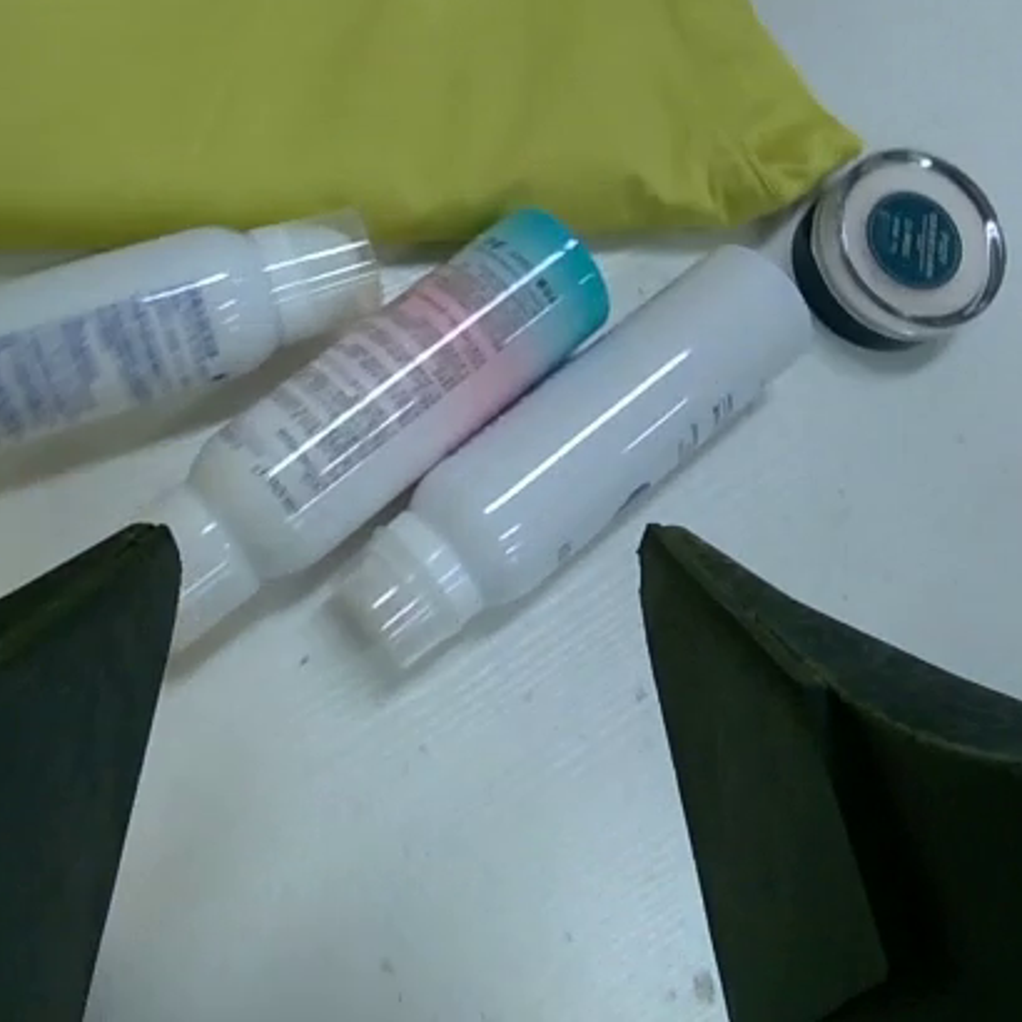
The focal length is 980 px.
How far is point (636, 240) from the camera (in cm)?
32.8
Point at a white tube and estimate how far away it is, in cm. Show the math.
Pixel: (579, 449)
Opposite edges: (365, 631), (784, 274)
Apparent size = √((784 − 365)² + (631 − 274)²) = 550 px
True size ≈ 16.1 cm
Depth = focal length × true size ÷ apparent size = 980 × 16.1 ÷ 550 = 28.7 cm
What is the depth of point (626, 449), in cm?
27.0
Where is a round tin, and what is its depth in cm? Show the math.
Pixel: (901, 238)
Opposite edges: (848, 171), (948, 332)
Apparent size = √((948 − 848)² + (332 − 171)²) = 190 px
True size ≈ 6.2 cm
Depth = focal length × true size ÷ apparent size = 980 × 6.2 ÷ 190 = 32.0 cm
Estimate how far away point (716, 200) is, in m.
0.316
